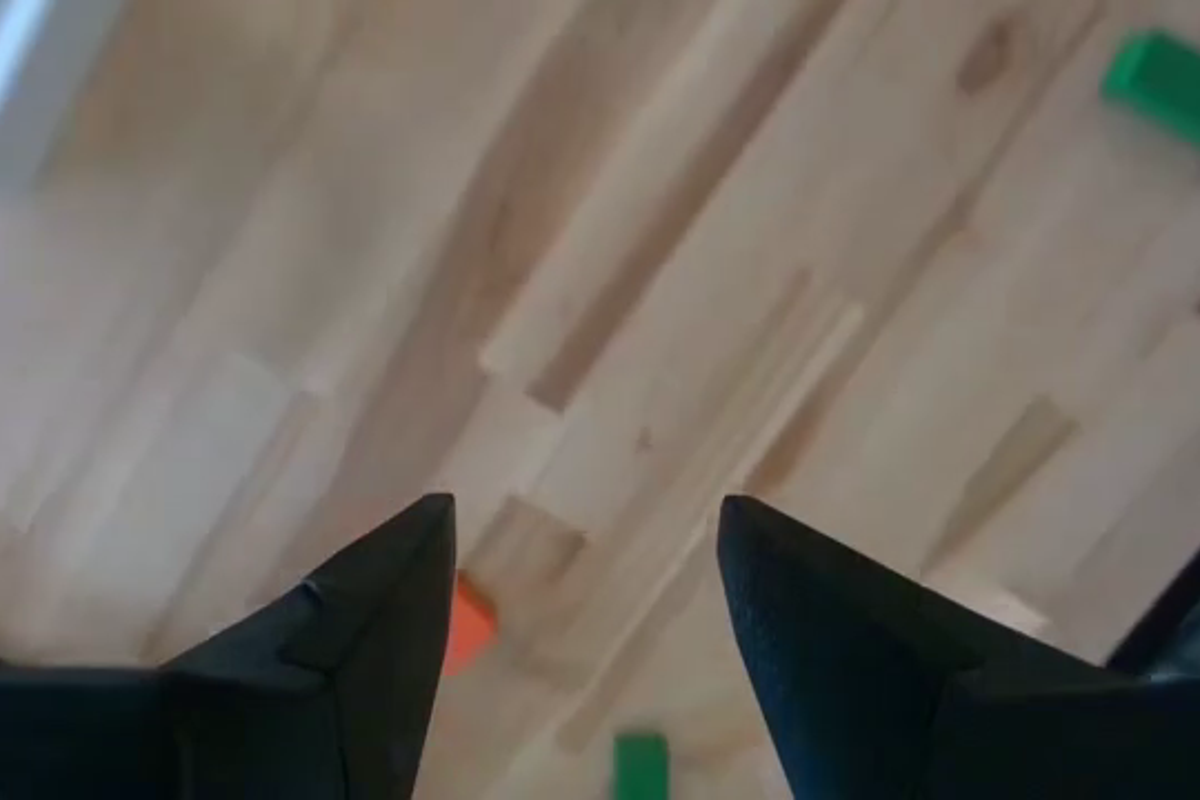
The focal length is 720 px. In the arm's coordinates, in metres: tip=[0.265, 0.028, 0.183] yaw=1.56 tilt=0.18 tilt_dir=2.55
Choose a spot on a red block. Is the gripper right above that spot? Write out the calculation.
Red block: pixel (467, 630)
Where the gripper would land: (511, 361)
Gap right in the picture ≈ -0.021 m
Gap up in the picture ≈ -0.115 m
Picture right, in the arm's axes = (cos(yaw), sin(yaw)) = (cos(1.56), sin(1.56)) = (0.011, 1.000)
Picture up, in the arm's axes = (-sin(yaw), cos(yaw)) = (-1.000, 0.011)
Move = gap right * picture right + gap up * picture up = -0.021 * (0.011, 1.000) + (-0.115) * (-1.000, 0.011) = (0.115, -0.022) m
New position = tip + move = (0.265, 0.028) + (0.115, -0.022) = (0.380, 0.006) m
Distance to move = sqrt(0.115^2 + (-0.022)^2) = 0.117 m
Lined up (within 0.02 m)? 0.117 >= 0.02, so no
